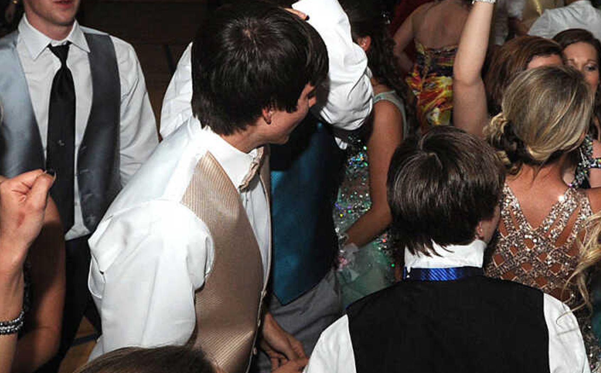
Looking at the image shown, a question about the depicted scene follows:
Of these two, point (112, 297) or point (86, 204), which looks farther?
point (86, 204)

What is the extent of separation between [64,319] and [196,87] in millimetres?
1221

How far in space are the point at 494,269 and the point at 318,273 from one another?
57 centimetres

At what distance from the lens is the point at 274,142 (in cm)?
190

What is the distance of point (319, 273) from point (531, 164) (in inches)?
29.3

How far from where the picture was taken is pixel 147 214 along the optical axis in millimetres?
1703

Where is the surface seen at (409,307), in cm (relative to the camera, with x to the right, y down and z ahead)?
(20, 22, 149)

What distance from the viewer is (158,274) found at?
167cm

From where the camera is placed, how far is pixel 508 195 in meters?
2.20

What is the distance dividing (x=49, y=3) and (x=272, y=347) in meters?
1.27

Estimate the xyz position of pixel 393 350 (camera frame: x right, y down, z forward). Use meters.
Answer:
(0.17, 0.30, 1.47)

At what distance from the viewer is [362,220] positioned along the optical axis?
2665mm

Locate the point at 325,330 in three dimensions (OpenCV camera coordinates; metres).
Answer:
(0.05, 0.29, 1.63)

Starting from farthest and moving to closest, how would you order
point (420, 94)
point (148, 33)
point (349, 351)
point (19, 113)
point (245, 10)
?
1. point (148, 33)
2. point (420, 94)
3. point (19, 113)
4. point (245, 10)
5. point (349, 351)

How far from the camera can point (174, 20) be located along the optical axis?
35.3 feet

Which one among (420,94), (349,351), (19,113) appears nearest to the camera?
(349,351)

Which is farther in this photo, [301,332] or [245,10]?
[301,332]

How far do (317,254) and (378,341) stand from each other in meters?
1.04

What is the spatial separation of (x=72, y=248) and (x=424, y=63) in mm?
2157

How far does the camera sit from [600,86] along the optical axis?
315cm

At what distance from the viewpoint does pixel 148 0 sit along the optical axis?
1204 centimetres

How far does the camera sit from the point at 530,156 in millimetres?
2192

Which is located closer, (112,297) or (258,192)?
(112,297)
